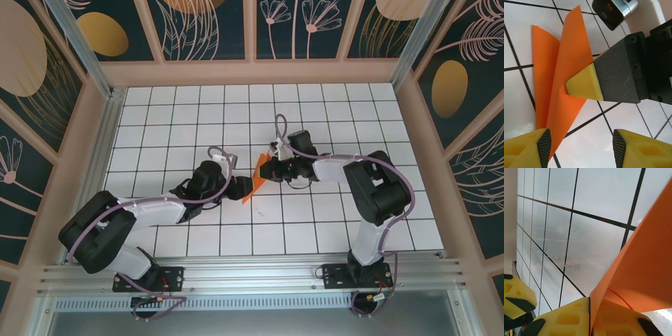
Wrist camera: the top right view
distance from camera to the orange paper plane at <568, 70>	15 cm
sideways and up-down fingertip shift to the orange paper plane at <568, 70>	left 1 cm, up 2 cm
